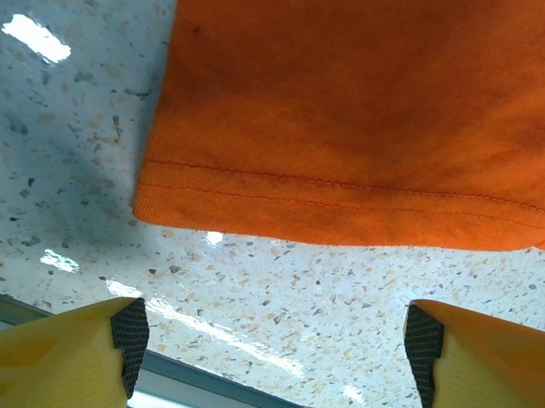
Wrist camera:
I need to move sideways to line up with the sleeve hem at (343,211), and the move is 2.0 centimeters to the right.
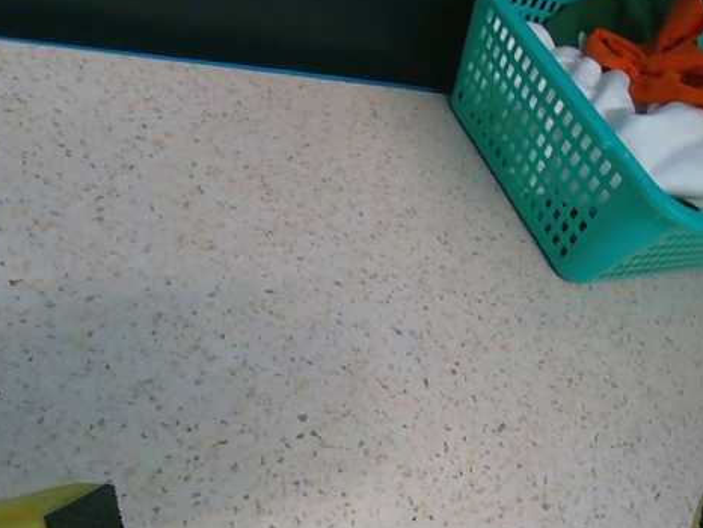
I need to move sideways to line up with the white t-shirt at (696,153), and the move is 19.1 centimeters to the right.
